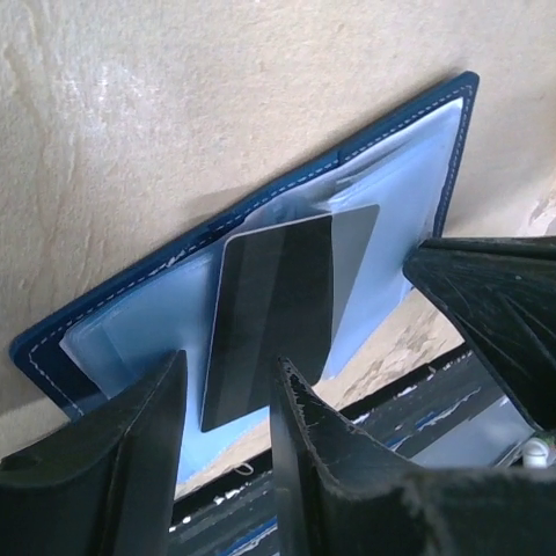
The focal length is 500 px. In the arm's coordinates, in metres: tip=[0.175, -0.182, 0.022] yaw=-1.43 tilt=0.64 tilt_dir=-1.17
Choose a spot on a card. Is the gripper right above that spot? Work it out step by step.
Card: at (270, 291)
Going straight down, the gripper lands at: (210, 346)
Gap right in the picture ≈ 0.021 m
Gap up in the picture ≈ 0.013 m
Picture right, in the arm's axes = (cos(yaw), sin(yaw)) = (cos(-1.43), sin(-1.43)) = (0.140, -0.990)
Picture up, in the arm's axes = (-sin(yaw), cos(yaw)) = (0.990, 0.140)
Move = gap right × picture right + gap up × picture up = 0.021 × (0.140, -0.990) + 0.013 × (0.990, 0.140) = (0.016, -0.019) m
New position = tip + move = (0.175, -0.182) + (0.016, -0.019) = (0.191, -0.201) m
Distance to move = √(0.016² + (-0.019)²) = 0.025 m
Lined up (within 0.02 m)? 0.025 ≥ 0.02, so no
